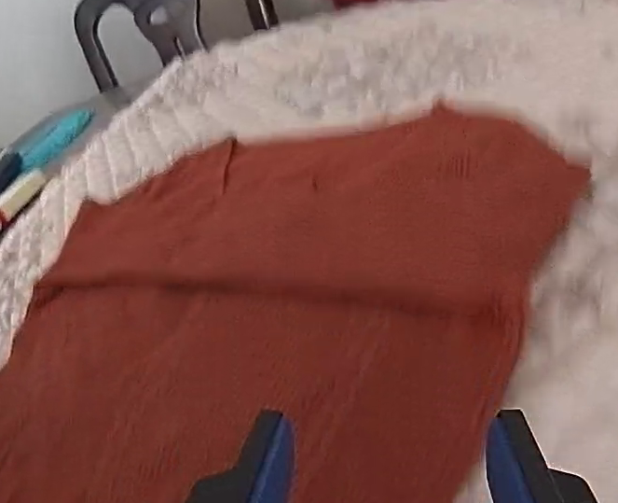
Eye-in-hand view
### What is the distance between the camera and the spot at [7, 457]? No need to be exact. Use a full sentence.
In camera coordinates, the spot at [7, 457] has a depth of 0.28 m.

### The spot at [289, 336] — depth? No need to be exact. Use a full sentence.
The distance between the camera and the spot at [289, 336] comes out to 0.26 m.

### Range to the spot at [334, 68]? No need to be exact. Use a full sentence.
The camera depth at the spot at [334, 68] is 0.53 m.

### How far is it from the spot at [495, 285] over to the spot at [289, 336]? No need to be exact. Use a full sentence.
The estimated distance from the spot at [289, 336] to the spot at [495, 285] is 0.10 m.

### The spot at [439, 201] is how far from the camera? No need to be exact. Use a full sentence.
Seen from the camera, the spot at [439, 201] lies at a depth of 0.29 m.

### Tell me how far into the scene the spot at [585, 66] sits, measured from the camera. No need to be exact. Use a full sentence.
The spot at [585, 66] appears at a camera distance of 0.36 m.

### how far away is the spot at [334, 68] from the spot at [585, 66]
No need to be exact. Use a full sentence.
In the real scene, the spot at [585, 66] and the spot at [334, 68] are separated by 0.24 m, point to point.

